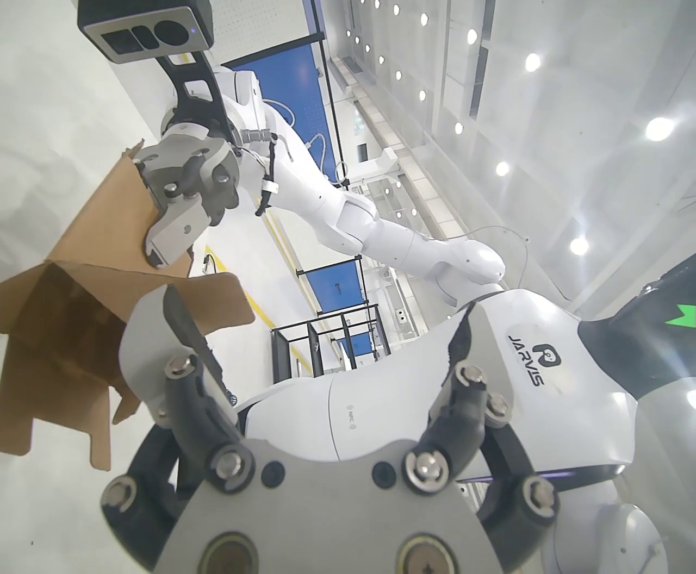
What's the z-distance of the surface at <595, 168> from the camera?
=> About 276.8 cm.
Tell me which of the surface at <511, 438> and the surface at <455, 247> sits nearer to the lens.
=> The surface at <511, 438>.
Which is nearer in depth, the surface at <518, 523> or the surface at <236, 173>?
=> The surface at <518, 523>.
Camera distance of the surface at <382, 120>?
=> About 600.6 cm.
what is distance between the surface at <595, 168> and the surface at <492, 53>
=> About 213.8 cm.
